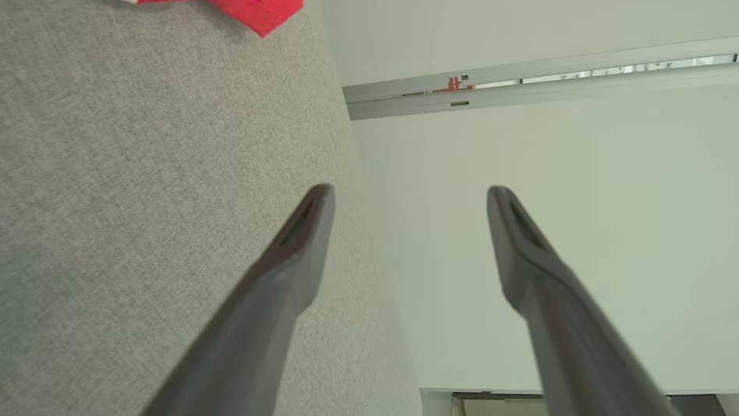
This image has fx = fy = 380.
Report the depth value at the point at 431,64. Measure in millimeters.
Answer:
That's 673 millimeters.
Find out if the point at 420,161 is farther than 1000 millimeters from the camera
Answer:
no
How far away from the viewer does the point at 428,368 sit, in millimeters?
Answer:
Around 1165 millimeters.
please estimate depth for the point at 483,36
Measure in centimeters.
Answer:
Maybe 62.8 centimeters.
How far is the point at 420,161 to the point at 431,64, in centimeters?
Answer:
About 20.3 centimeters apart.
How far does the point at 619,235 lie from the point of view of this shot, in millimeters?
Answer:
The depth is 787 millimeters.
